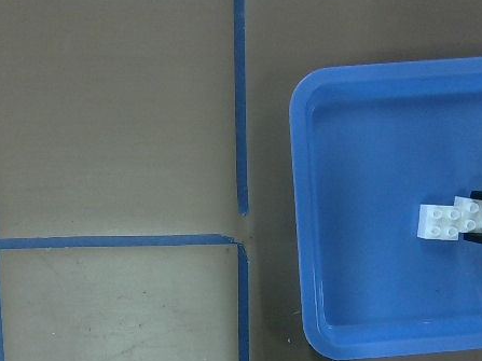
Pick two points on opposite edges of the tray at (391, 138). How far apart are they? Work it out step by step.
Real size ≈ 26.4 cm
Opposite edges: (434, 61), (452, 349)
Size in pixels = √((452 − 434)² + (349 − 61)²) = 289 px
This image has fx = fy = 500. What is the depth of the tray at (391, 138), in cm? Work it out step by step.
Depth = focal length × real size ÷ size in pixels = 500 × 26.4 ÷ 289 = 45.7 cm
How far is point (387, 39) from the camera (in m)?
0.47
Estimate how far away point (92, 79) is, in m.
0.47
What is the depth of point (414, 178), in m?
0.48
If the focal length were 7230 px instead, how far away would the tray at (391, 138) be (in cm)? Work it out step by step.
Depth = focal length × real size ÷ size in pixels = 7230 × 26.4 ÷ 289 = 660.5 cm
